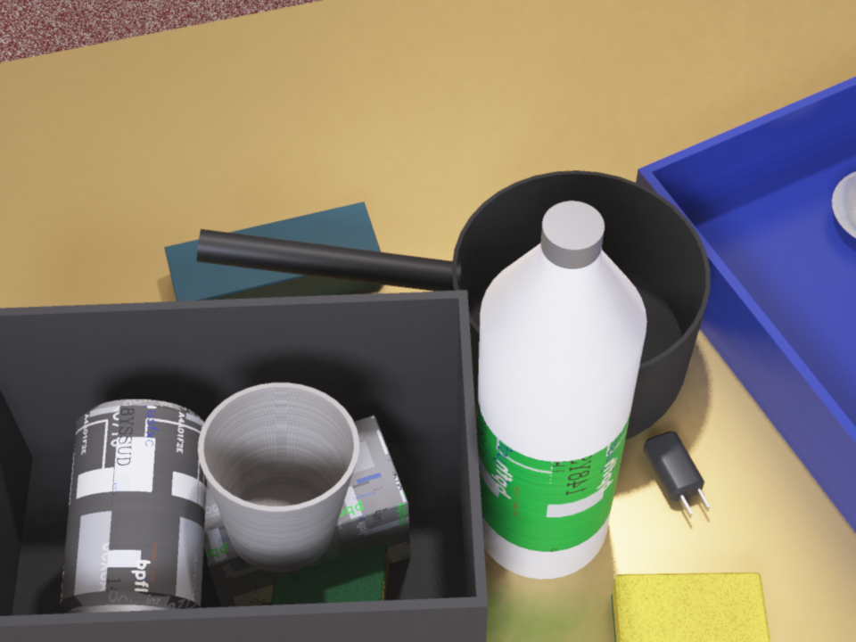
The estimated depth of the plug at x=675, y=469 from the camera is 0.97m.
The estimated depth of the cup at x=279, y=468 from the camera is 0.88m.
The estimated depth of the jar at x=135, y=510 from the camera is 0.81m.
